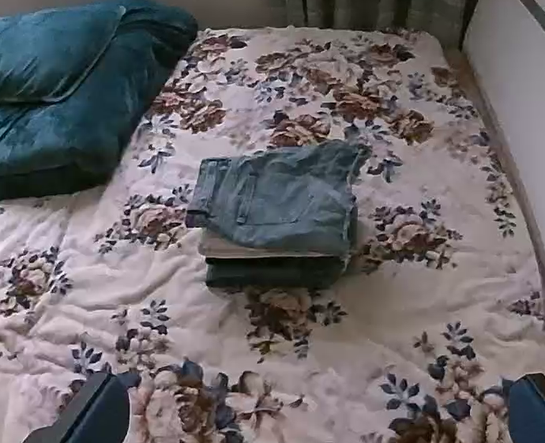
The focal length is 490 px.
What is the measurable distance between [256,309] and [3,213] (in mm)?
751

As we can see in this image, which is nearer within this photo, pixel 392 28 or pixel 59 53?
pixel 59 53

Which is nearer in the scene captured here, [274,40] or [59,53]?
[59,53]

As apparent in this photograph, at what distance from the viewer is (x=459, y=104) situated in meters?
1.300

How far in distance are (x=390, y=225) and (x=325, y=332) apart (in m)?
0.296

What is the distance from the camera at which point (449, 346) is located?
31.98 inches

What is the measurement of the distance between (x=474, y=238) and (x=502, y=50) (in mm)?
678

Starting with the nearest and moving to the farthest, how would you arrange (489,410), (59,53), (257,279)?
(489,410), (257,279), (59,53)

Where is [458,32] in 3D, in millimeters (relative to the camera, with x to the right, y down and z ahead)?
(676, -709, 1610)

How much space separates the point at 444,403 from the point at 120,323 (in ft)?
2.022

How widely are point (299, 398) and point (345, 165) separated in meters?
0.423

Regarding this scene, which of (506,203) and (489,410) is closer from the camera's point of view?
(489,410)

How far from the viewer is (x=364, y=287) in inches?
36.08

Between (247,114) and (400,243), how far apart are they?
57.8 centimetres

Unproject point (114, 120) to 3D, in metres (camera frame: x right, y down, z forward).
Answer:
(-0.420, -0.267, 1.215)

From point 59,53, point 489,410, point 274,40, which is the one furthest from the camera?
point 274,40

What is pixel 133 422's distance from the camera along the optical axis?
758 mm

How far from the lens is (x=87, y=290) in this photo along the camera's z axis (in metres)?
0.957

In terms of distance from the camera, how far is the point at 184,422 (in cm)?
75.6

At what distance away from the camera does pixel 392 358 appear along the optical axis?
2.647 ft

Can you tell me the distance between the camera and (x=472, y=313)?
0.851 m

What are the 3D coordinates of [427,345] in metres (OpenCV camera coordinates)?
(0.277, 0.222, 0.819)

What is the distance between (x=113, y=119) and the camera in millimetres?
1215
